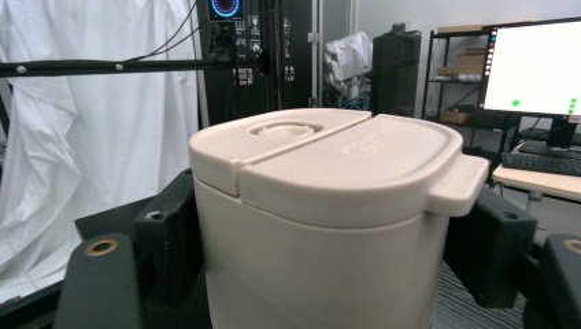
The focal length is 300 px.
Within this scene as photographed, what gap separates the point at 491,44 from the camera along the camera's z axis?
1.24 m

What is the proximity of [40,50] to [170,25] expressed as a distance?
2.026 ft

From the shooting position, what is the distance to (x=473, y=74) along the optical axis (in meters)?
2.45

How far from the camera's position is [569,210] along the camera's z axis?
4.000 ft

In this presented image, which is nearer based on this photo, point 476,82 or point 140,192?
point 140,192

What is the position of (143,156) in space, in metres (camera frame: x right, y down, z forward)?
(-0.823, -0.038, 1.660)

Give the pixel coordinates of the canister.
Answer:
[322, 206]

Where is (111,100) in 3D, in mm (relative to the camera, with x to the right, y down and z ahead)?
(-938, -331, 1555)

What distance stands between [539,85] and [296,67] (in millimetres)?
1492

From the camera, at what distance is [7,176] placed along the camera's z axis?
4.230 feet

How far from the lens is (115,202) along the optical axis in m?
1.64

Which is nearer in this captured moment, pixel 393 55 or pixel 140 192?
pixel 140 192

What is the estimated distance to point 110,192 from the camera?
1621 mm

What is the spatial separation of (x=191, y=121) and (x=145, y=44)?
471mm

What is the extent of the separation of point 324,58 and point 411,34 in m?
0.75

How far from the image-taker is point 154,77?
1629 mm

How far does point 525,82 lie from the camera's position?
117.2cm
